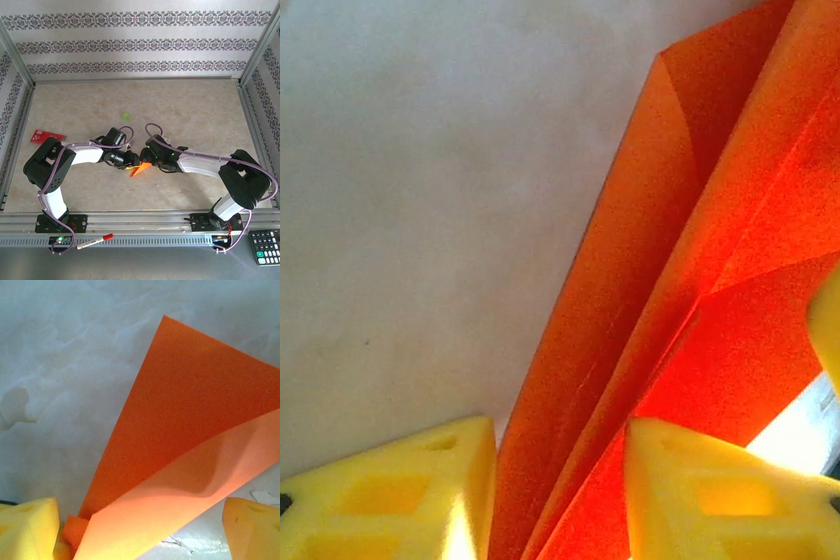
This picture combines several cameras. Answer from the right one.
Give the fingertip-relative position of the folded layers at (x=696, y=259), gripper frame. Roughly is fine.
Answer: Right 3 centimetres; up 2 centimetres; forward 3 centimetres.
